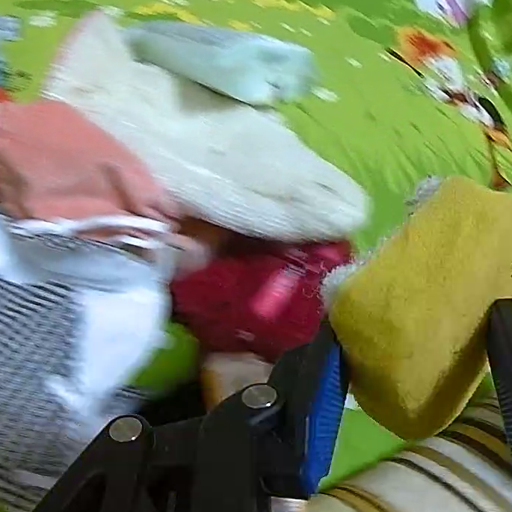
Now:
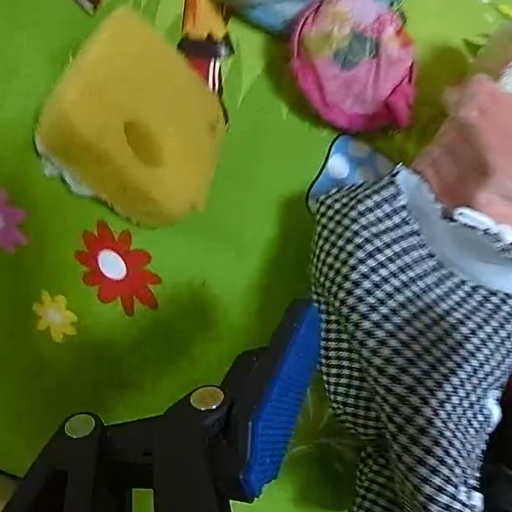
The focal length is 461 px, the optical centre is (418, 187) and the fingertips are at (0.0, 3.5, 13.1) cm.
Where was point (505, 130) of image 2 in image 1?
[24, 137]
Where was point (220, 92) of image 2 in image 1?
out of view
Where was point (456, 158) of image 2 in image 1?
[9, 182]
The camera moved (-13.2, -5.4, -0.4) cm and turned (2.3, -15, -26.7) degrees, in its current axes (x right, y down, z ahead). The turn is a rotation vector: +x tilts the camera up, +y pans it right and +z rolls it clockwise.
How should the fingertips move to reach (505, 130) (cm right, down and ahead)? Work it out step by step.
In image 1: (24, 137)
Lens distortion: too large to triangulate
Estimated depth ≈ 17.8 cm
Right of the camera = (x − centre x) × depth ÷ focal length = (505 − 418) × 17.8 ÷ 461 = 3.4 cm
Down from the camera = (y − centre y) × depth ÷ focal length = (130 − 187) × 17.8 ÷ 461 = -2.2 cm
Offset = (right, down, depth) − fingertips = (3.4, -2.2, 17.8) − (0.0, 3.5, 13.1) = (3.4, -5.7, 4.7) cm
Is that point where the fingertips would close? no
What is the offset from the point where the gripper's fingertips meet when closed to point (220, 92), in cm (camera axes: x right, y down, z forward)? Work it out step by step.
In image 1: out of view, so can't triangulate
Estimated depth ≈ 19.0 cm
Right of the camera ≈ -8.9 cm
Down from the camera ≈ -4.3 cm
Offset = (right, down, depth) − fingertips = (-8.9, -4.3, 19.0) − (0.0, 3.5, 13.1) = (-8.9, -7.8, 5.9) cm
Is that point where the fingertips would close? no
